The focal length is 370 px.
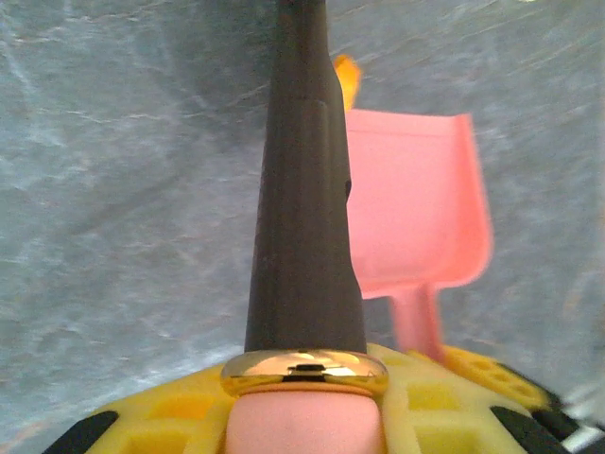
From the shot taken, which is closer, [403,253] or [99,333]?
[99,333]

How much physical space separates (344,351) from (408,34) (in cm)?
26.9

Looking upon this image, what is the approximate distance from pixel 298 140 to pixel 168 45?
0.507 ft

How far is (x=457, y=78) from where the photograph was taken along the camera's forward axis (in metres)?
0.292

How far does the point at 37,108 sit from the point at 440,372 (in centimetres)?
20.7

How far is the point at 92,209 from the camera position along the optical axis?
195 mm

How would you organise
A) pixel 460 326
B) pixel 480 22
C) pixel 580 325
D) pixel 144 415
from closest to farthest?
pixel 144 415 → pixel 480 22 → pixel 460 326 → pixel 580 325

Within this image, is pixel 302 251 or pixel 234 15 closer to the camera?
pixel 302 251

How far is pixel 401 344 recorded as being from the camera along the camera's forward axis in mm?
225

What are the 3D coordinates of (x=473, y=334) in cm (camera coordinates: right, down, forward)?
(16.1, 9.8, 33.9)

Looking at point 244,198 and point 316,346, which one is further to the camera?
point 244,198

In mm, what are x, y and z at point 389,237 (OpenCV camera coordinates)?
(66, 7, 265)

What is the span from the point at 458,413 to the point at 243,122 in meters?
0.198

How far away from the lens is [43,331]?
193mm

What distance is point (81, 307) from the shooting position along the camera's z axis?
7.83 inches

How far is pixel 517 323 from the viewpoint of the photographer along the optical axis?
0.367 m

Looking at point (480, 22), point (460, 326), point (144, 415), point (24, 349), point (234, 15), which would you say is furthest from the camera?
point (460, 326)

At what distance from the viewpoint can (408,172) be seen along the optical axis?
27.3cm

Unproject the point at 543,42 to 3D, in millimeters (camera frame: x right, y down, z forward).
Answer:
(220, -167, 331)

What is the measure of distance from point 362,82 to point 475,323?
0.778ft

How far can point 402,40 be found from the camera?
26.6 cm

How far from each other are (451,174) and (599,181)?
0.236m

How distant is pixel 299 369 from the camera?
0.060 meters
